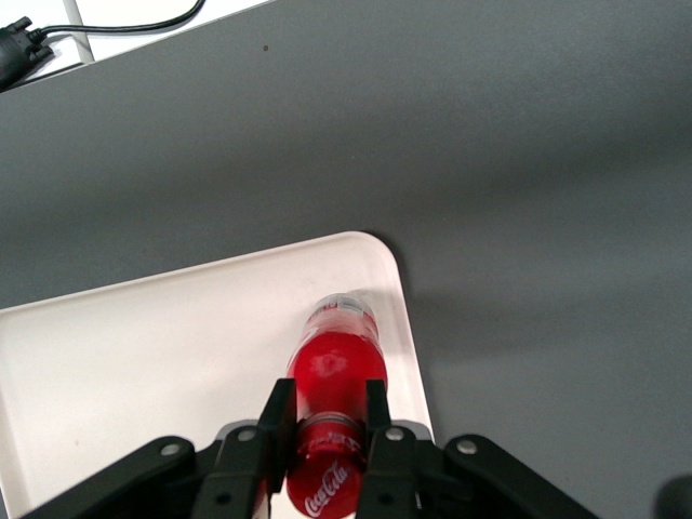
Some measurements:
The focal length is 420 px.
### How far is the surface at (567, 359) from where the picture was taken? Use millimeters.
The depth is 316 mm.

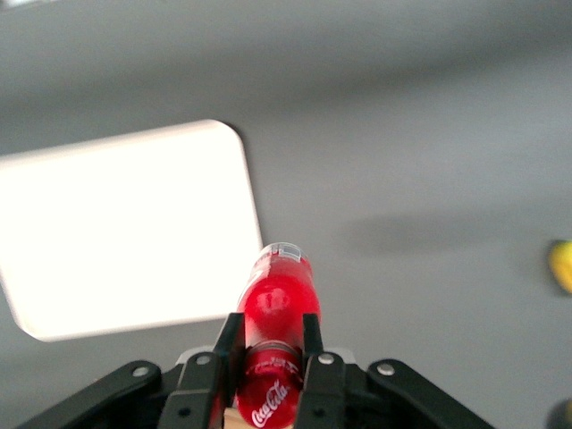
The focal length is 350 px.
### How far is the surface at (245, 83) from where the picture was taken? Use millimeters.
The depth is 430 mm.

